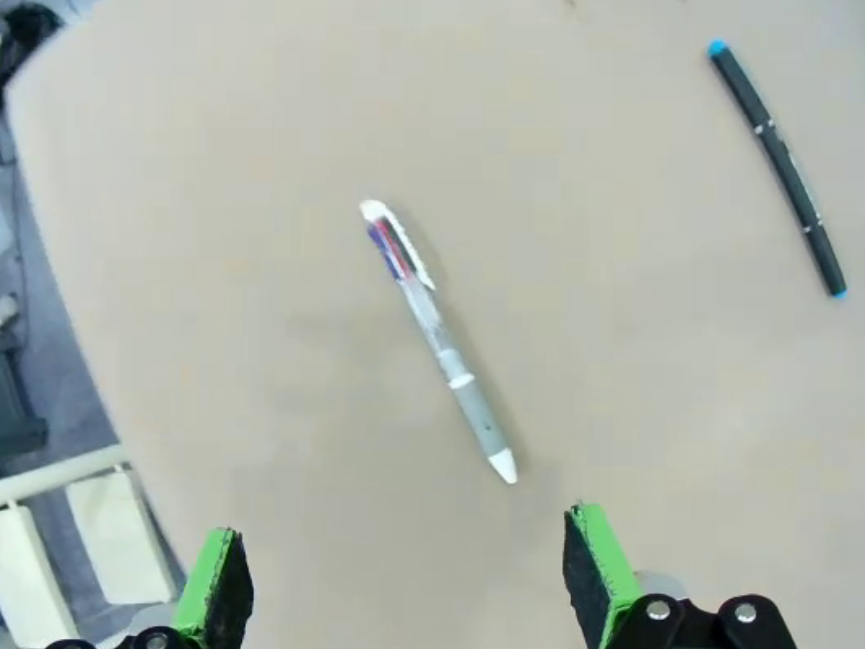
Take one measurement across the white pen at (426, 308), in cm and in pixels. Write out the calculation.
Physical size ≈ 14.2 cm
Endpoints: (370, 200), (517, 479)
Size in the image = √((517 − 370)² + (479 − 200)²) = 315 px
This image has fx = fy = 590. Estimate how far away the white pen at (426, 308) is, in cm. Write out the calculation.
Depth = focal length × physical size ÷ size in the image = 590 × 14.2 ÷ 315 = 26.6 cm
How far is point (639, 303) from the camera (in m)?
0.241
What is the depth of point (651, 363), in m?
0.243
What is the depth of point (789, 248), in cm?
22.1
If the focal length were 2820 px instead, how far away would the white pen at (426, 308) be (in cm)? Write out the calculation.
Depth = focal length × physical size ÷ size in the image = 2820 × 14.2 ÷ 315 = 127.1 cm
